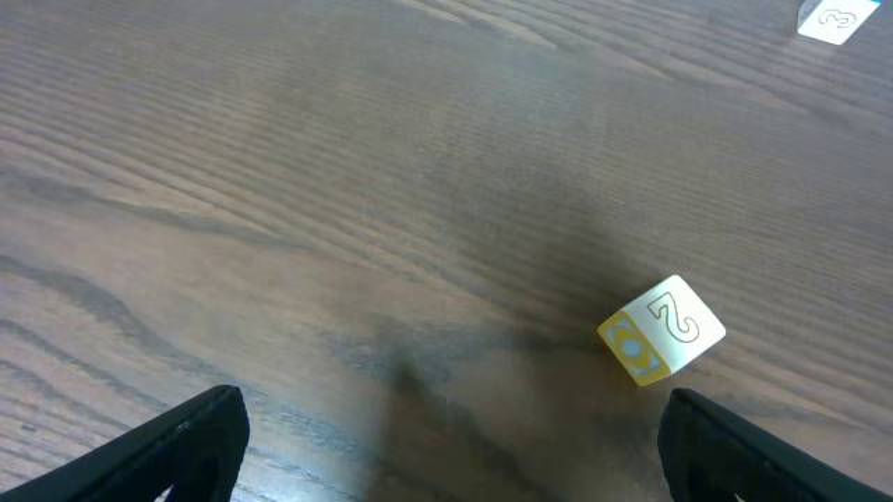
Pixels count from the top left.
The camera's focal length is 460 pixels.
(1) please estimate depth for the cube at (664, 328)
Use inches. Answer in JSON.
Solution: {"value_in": 6.7}
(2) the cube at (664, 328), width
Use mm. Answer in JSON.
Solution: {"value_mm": 39}
